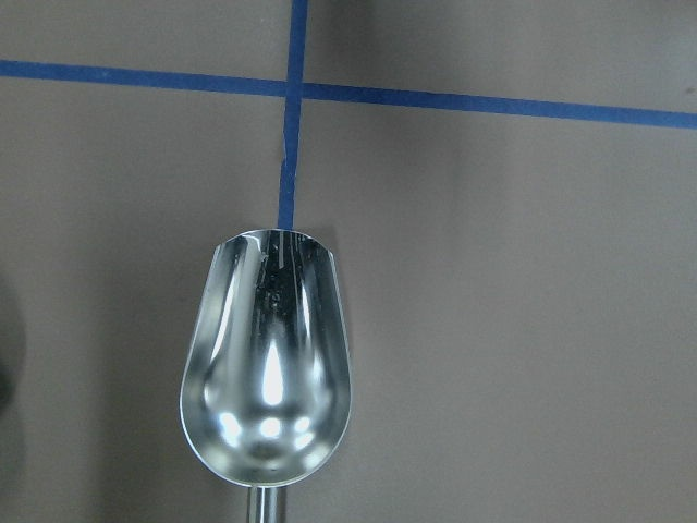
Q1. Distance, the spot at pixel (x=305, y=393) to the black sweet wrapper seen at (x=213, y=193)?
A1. I don't see any black sweet wrapper in this image.

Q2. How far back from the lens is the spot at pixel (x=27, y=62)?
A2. 312 millimeters

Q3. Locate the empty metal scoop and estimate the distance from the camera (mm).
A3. (x=267, y=371), 294 millimeters

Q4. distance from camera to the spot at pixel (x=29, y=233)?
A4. 316 millimeters

